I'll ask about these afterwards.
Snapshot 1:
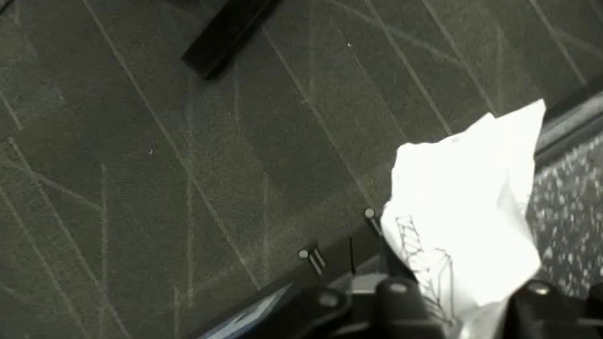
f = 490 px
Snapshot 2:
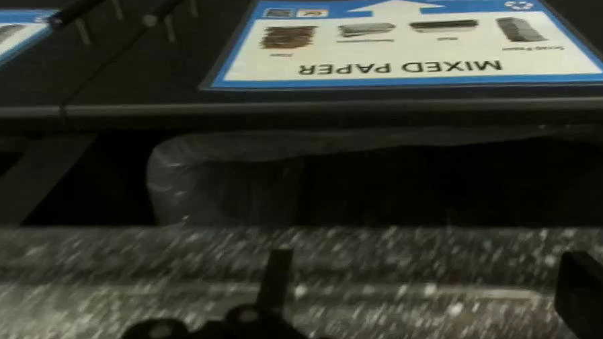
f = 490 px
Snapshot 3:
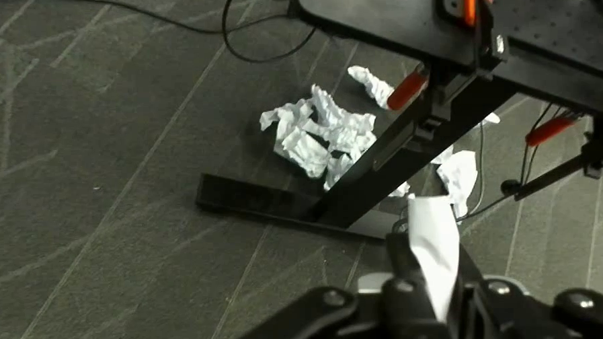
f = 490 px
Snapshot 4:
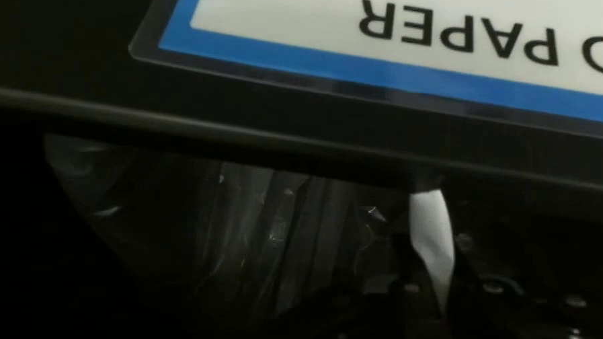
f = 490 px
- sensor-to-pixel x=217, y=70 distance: 15.4 cm
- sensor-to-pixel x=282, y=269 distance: 50.3 cm
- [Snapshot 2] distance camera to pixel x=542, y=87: 31.7 cm
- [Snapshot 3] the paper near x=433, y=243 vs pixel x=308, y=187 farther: pixel x=308, y=187
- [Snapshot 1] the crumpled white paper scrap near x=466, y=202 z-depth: 13.5 cm
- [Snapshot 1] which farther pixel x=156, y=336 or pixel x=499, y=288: pixel x=156, y=336
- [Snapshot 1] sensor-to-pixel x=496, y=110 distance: 107.5 cm
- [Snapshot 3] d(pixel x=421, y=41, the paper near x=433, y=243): 36.6 cm
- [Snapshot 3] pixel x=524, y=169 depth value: 148.7 cm
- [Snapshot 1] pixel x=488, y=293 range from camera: 12.6 cm
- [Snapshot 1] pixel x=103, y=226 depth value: 113.3 cm
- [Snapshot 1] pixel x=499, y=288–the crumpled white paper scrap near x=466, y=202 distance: 2.5 cm
